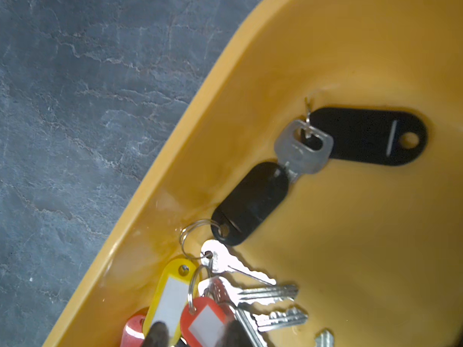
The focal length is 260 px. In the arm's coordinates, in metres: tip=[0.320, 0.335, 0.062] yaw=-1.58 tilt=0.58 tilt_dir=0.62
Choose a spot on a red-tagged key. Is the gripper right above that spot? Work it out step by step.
Red-tagged key: pixel (205, 323)
Spot straight below the gripper: (229, 283)
Error right in the picture ≈ -0.009 m
Error up in the picture ≈ -0.015 m
Picture right, in the arm's axes = (cos(yaw), sin(yaw)) = (cos(-1.58), sin(-1.58)) = (-0.009, -1.000)
Picture up, in the arm's axes = (-sin(yaw), cos(yaw)) = (1.000, -0.009)
Move = error right × picture right + error up × picture up = -0.009 × (-0.009, -1.000) + (-0.015) × (1.000, -0.009) = (-0.015, 0.009) m
Goal = tip + move = (0.320, 0.335) + (-0.015, 0.009) = (0.305, 0.344) m
Length of the move = √((-0.015)² + 0.009²) = 0.017 m
Lined up (within 0.02 m)? 0.017 < 0.02, so yes
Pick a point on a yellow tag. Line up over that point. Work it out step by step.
Yellow tag: pixel (172, 290)
Spot straight below the gripper: (229, 283)
Error right in the picture ≈ -0.032 m
Error up in the picture ≈ -0.006 m
Picture right, in the arm's axes = (cos(yaw), sin(yaw)) = (cos(-1.58), sin(-1.58)) = (-0.009, -1.000)
Picture up, in the arm's axes = (-sin(yaw), cos(yaw)) = (1.000, -0.009)
Move = error right × picture right + error up × picture up = -0.032 × (-0.009, -1.000) + (-0.006) × (1.000, -0.009) = (-0.006, 0.032) m
Goal = tip + move = (0.320, 0.335) + (-0.006, 0.032) = (0.314, 0.367) m
Length of the move = √((-0.006)² + 0.032²) = 0.033 m
Lined up to begin with (within 0.02 m)? 0.033 ≥ 0.02, so no
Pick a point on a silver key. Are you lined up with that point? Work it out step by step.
Silver key: pixel (303, 160)
Spot straight below the gripper: (229, 283)
Error right in the picture ≈ 0.036 m
Error up in the picture ≈ 0.060 m
Picture right, in the arm's axes = (cos(yaw), sin(yaw)) = (cos(-1.58), sin(-1.58)) = (-0.009, -1.000)
Picture up, in the arm's axes = (-sin(yaw), cos(yaw)) = (1.000, -0.009)
Move = error right × picture right + error up × picture up = 0.036 × (-0.009, -1.000) + 0.060 × (1.000, -0.009) = (0.060, -0.037) m
Goal = tip + move = (0.320, 0.335) + (0.060, -0.037) = (0.380, 0.298) m
Length of the move = √(0.060² + (-0.037)²) = 0.070 m
Lined up (within 0.02 m)? 0.070 ≥ 0.02, so no
